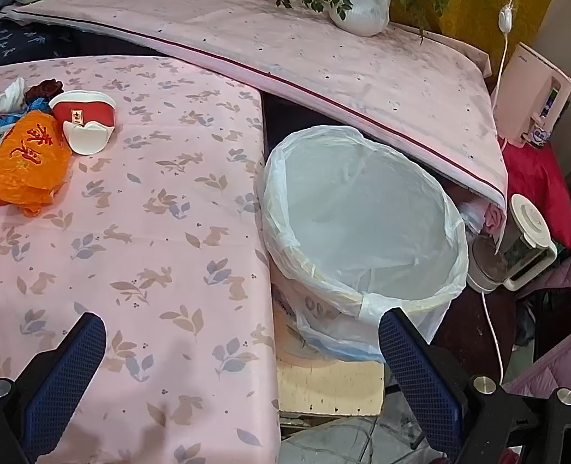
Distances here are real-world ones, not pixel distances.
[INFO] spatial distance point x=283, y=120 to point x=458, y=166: 298 millimeters
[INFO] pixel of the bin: x=363, y=226
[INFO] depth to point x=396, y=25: 882 millimeters
